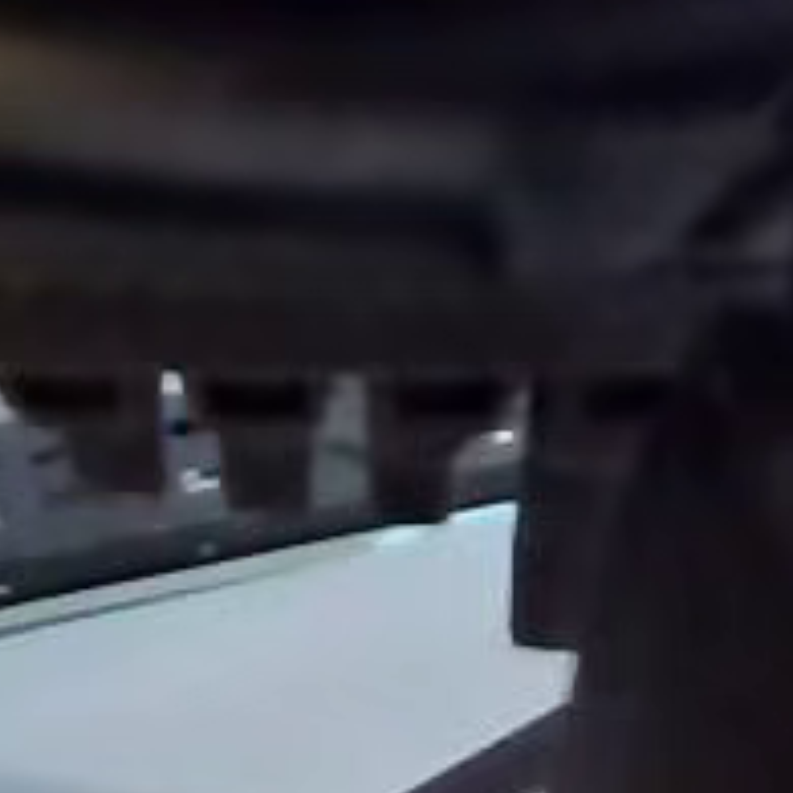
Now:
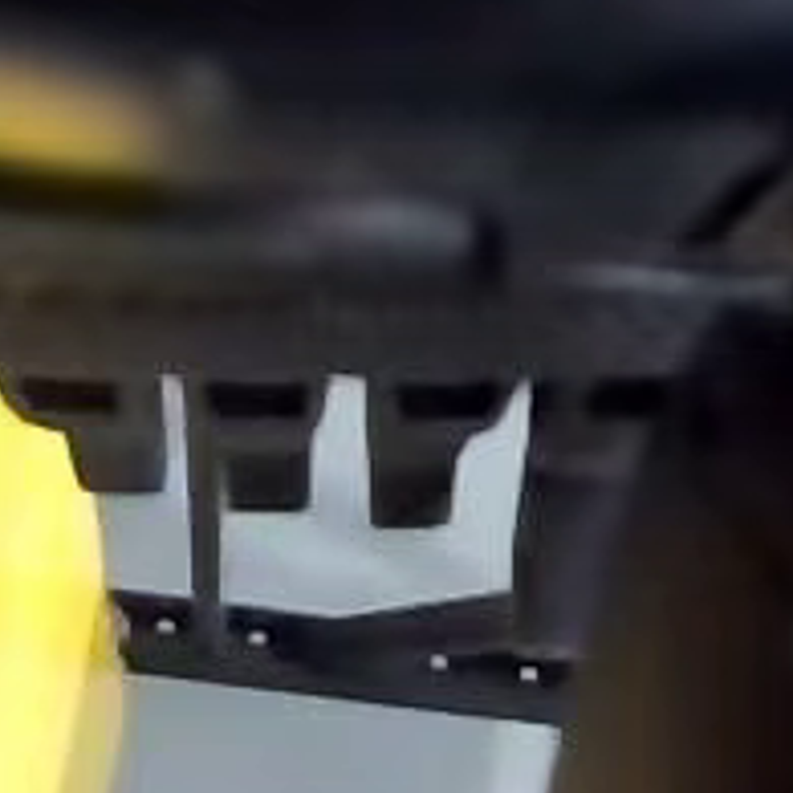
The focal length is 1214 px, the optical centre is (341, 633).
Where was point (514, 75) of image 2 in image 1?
on the gripper
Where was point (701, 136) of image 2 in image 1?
on the gripper
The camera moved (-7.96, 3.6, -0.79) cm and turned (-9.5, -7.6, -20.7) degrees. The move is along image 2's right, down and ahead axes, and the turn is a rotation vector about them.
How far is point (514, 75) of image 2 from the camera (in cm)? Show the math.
Same point in image 1: it moves with the camera, so can't triangulate
Depth ≈ 4.4 cm
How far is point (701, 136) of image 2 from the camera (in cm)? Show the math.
Same point in image 1: it moves with the camera, so can't triangulate
Depth ≈ 4.6 cm
